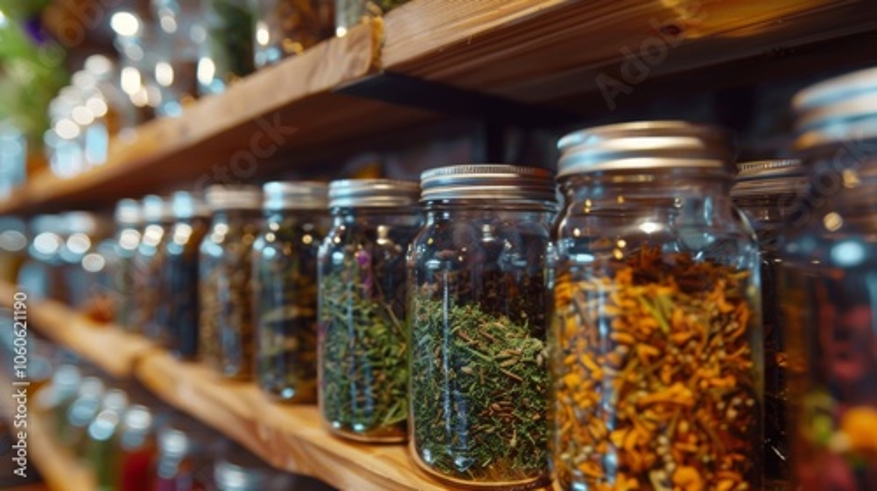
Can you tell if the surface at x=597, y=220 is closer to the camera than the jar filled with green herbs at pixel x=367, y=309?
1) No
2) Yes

2)

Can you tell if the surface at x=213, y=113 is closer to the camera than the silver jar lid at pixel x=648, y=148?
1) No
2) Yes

1)

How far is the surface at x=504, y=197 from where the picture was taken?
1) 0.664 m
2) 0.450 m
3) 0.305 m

2)

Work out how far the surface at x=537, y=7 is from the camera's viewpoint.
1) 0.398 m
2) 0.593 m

1)

